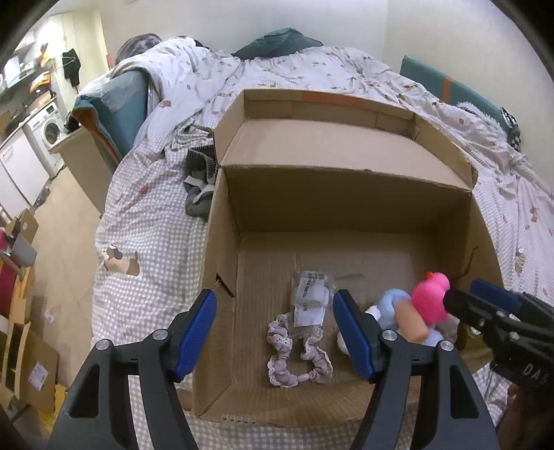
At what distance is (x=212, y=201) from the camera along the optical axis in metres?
0.15

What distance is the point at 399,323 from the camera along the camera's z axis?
6.42 inches

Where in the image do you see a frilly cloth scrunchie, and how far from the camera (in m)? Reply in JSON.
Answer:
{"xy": [297, 357], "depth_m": 0.182}

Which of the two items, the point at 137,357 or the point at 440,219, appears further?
the point at 440,219

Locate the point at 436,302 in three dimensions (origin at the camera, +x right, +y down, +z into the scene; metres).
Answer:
(0.137, 0.057, 0.136)

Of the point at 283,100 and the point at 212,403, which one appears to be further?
the point at 283,100

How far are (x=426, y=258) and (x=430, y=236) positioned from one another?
0.120 feet

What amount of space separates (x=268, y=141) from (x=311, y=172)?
6.8cm

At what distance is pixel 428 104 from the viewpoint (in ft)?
1.94

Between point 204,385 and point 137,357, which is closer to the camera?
point 137,357

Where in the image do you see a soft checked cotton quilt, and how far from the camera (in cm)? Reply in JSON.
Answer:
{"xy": [145, 249], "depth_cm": 25.0}

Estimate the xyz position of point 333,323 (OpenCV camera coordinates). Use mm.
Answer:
(61, 91, 201)

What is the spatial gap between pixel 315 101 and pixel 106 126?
393 mm

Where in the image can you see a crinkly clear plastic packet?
[310, 301]

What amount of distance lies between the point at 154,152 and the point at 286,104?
26.4 centimetres

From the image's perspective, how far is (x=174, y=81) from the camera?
48.4 centimetres

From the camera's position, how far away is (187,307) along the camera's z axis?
0.22 metres

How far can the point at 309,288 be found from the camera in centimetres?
19.7

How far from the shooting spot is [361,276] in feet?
0.74

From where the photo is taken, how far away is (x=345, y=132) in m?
0.25
